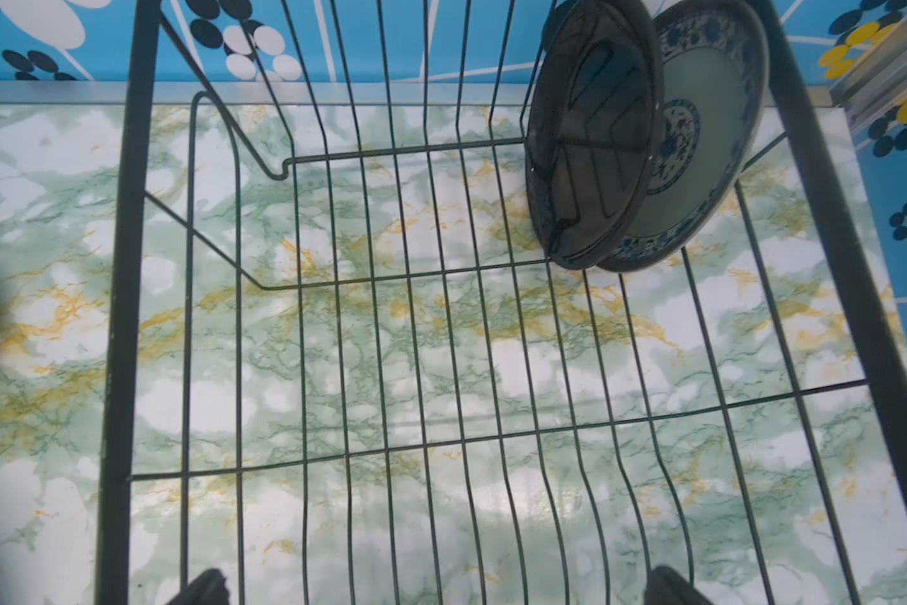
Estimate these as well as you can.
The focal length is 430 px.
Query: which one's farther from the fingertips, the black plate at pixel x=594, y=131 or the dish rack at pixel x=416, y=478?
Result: black plate
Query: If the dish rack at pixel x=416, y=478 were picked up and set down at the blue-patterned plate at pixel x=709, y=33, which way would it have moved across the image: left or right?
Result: right
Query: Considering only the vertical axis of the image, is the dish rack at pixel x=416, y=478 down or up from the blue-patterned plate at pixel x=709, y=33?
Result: down
